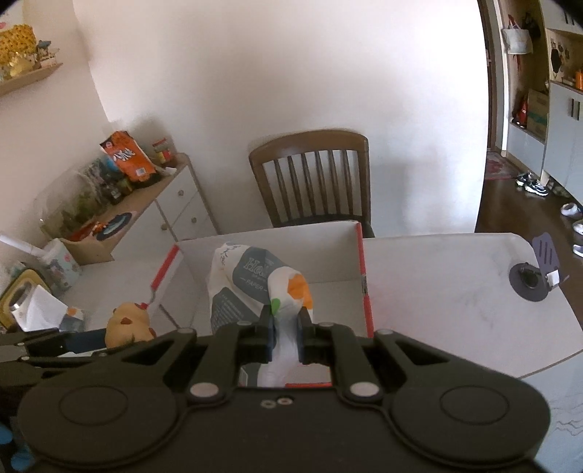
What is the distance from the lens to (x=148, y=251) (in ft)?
2.652

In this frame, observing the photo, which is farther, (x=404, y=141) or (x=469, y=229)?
(x=469, y=229)

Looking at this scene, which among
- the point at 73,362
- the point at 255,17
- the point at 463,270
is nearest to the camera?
the point at 73,362

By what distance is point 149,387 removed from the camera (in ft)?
0.173

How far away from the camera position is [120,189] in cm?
92.3

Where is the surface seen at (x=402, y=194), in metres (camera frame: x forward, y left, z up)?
(1.082, -0.501, 0.235)

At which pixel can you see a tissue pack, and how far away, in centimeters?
(251, 287), 17.5 centimeters

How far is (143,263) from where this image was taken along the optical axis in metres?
0.579

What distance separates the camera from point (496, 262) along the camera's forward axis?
1.151ft

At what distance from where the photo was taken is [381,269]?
1.337 feet

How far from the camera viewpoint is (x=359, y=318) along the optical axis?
0.348m

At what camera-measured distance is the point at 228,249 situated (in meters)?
0.198

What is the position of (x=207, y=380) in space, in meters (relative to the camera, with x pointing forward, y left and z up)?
(0.059, 0.019, -0.032)

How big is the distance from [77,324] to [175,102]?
2.948 feet

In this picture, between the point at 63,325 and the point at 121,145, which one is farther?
the point at 121,145

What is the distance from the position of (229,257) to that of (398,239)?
34.9cm

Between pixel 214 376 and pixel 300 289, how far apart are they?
8.8 cm

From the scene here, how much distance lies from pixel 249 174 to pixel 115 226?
1.954 feet
